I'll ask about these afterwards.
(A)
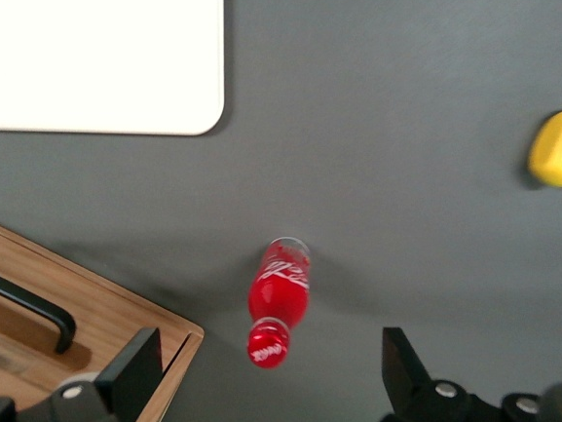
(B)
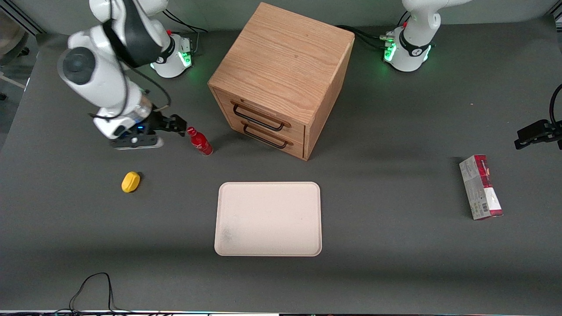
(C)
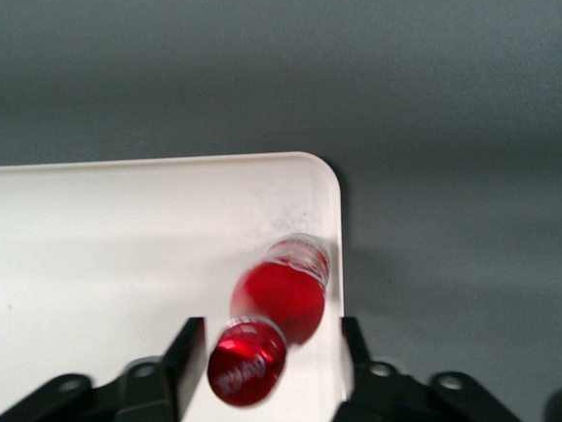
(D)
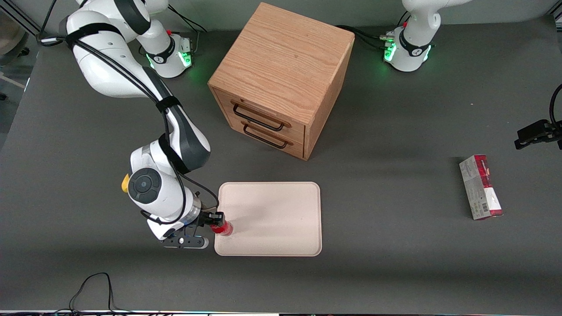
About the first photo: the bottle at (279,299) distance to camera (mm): 301
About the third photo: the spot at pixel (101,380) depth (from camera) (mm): 336
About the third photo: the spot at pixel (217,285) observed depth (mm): 318
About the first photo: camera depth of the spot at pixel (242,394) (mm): 467
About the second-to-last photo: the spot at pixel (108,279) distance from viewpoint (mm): 329
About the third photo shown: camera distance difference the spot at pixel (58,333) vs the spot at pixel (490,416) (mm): 254
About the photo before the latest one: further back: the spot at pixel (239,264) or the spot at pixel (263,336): spot at pixel (239,264)
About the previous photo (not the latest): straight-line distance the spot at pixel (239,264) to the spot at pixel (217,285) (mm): 26
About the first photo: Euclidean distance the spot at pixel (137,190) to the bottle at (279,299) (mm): 218
